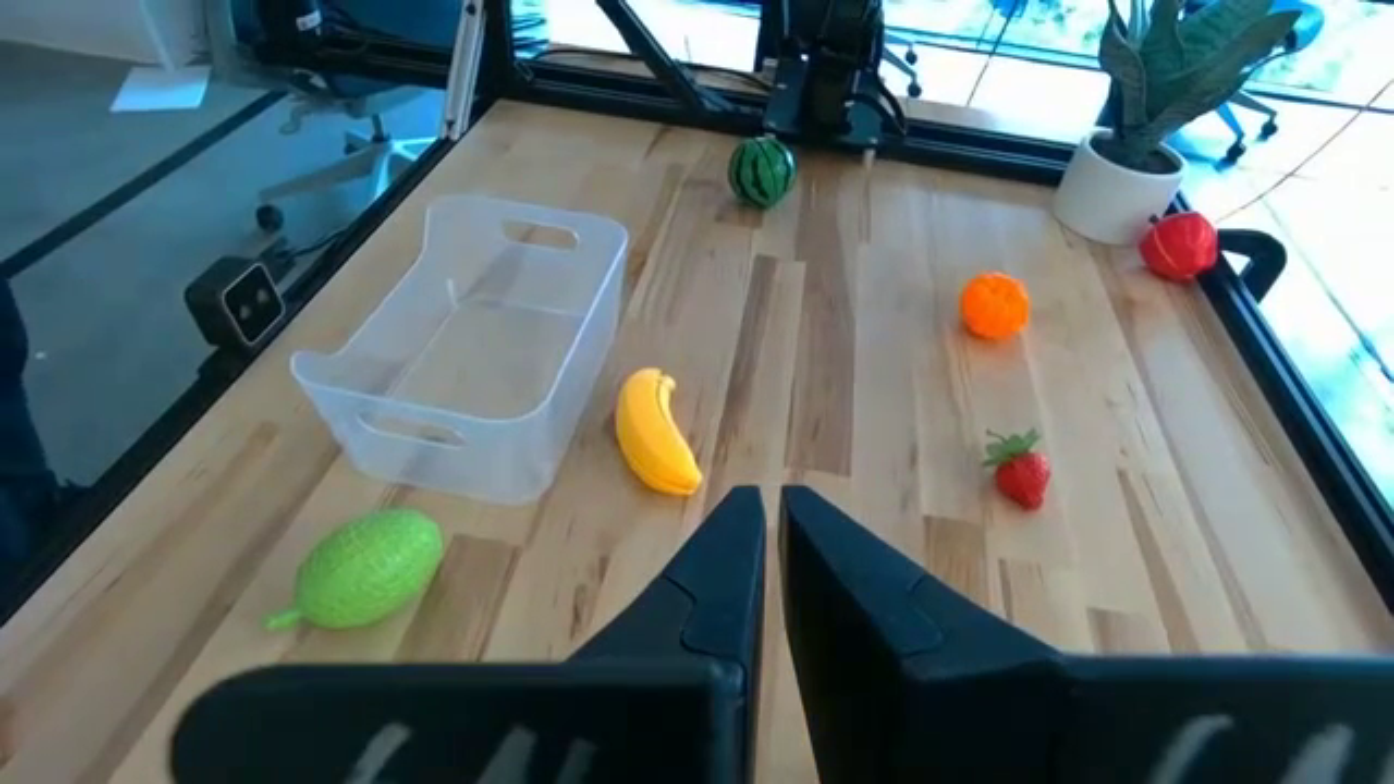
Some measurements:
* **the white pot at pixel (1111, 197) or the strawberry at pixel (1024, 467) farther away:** The white pot
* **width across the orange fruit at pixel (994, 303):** 5.0 cm
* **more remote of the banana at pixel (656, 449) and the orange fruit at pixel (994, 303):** The orange fruit
